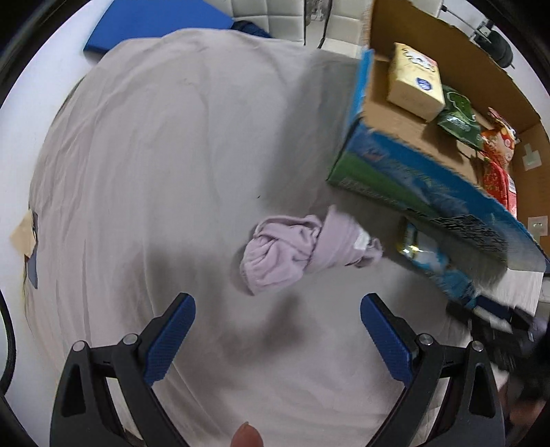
1. need distance point (139, 129) to point (249, 371)
Answer in cm.
About 30.4 cm
2. What distance is point (354, 344) from the camera at? Answer in cm.
About 17.3 cm
3. Give me the range from the camera to point (342, 98). Answer in cm.
About 19.5 cm
4. How far does point (318, 169) lie from the point of view of this shot? Answer in cm.
About 18.9 cm
5. the depth at point (249, 371)? Answer in cm.
About 17.4 cm
